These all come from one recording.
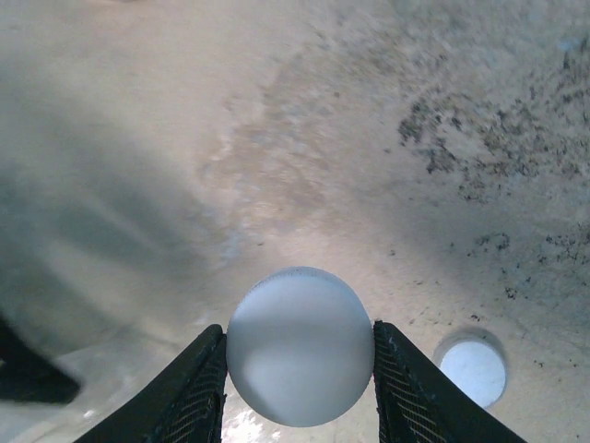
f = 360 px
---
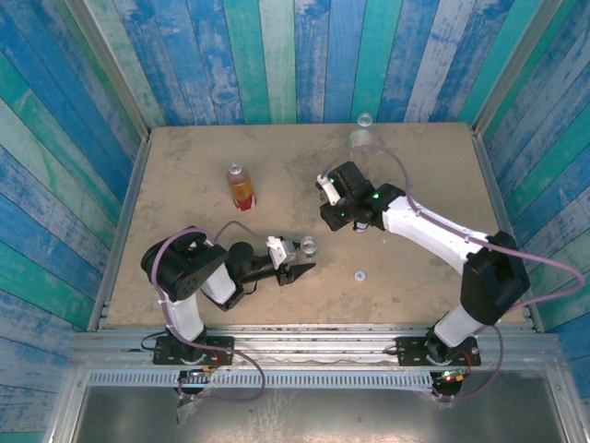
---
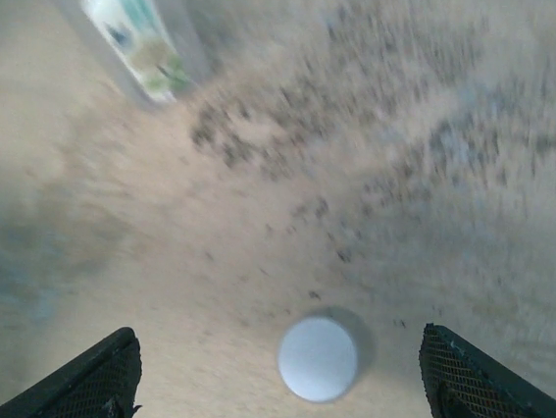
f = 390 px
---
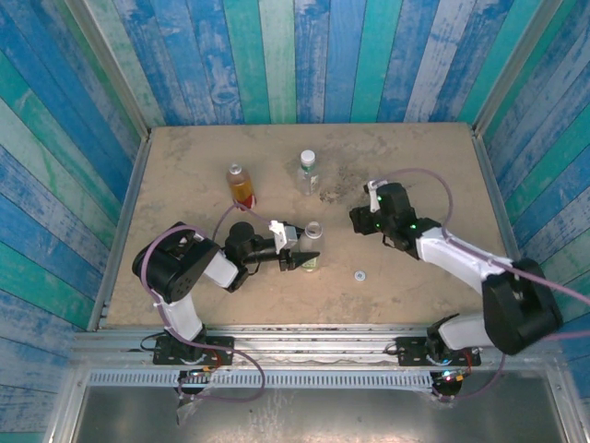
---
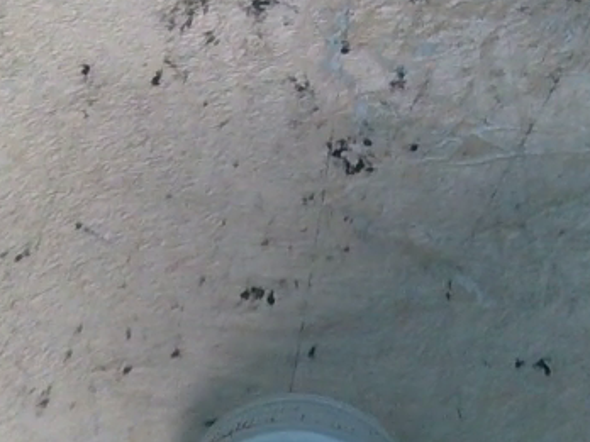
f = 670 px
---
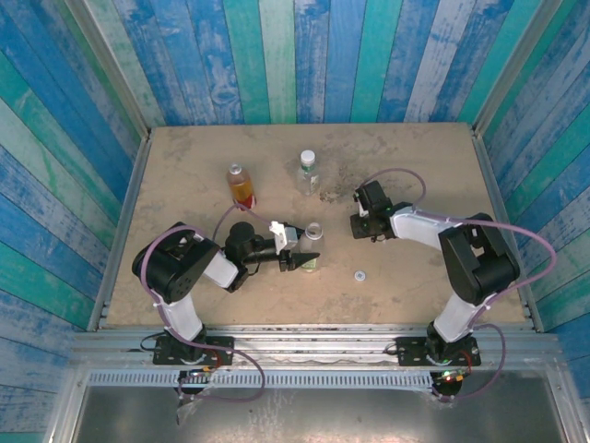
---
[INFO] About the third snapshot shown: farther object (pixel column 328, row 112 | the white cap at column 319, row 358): pixel column 328, row 112
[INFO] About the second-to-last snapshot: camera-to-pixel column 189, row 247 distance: 10.5 centimetres
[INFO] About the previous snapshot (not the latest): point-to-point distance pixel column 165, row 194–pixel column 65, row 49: 2.9 centimetres
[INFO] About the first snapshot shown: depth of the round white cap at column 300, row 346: 8.9 centimetres
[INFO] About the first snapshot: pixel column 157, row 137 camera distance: 23.9 centimetres
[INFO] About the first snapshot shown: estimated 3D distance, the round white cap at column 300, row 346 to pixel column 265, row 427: 15.5 centimetres
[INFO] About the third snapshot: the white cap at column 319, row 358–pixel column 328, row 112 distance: 14.4 centimetres
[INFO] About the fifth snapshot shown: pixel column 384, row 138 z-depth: 10.5 centimetres
